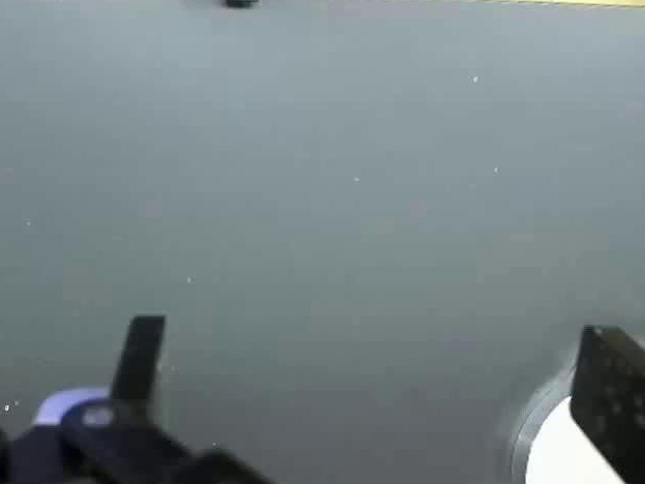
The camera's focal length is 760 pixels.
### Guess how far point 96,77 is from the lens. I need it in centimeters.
Maybe 46.8 cm.

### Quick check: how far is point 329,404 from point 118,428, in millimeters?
~443 mm

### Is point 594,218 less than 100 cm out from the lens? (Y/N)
Y.

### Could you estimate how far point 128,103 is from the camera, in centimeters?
Its depth is about 47.6 cm.

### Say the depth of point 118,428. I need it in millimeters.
Roughly 110 mm.

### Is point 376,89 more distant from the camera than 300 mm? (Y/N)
Y.

